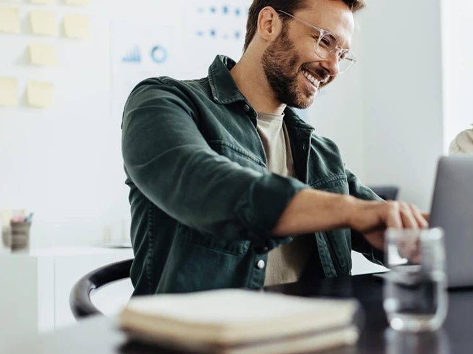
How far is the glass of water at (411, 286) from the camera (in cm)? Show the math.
Opposite edges: (412, 229), (416, 332)
Physical span ≈ 10.2 cm
Span in pixels = sqrt((416 - 412)^2 + (332 - 229)^2) = 103 px
Focal length ≈ 710 px
Depth = focal length * physical span / span in pixels = 710 * 10.2 / 103 = 70.3 cm
